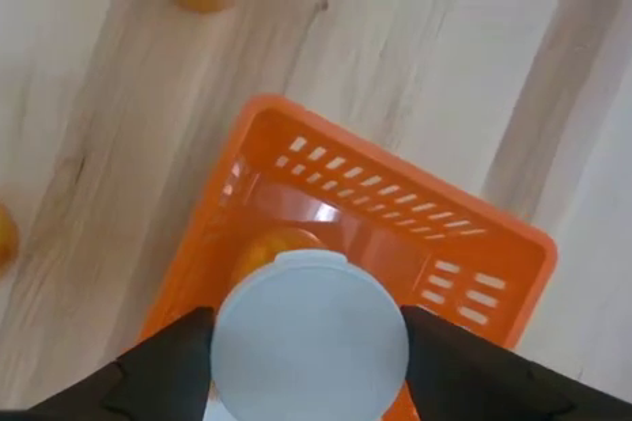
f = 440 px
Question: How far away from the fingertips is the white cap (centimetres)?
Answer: Around 1.2 cm

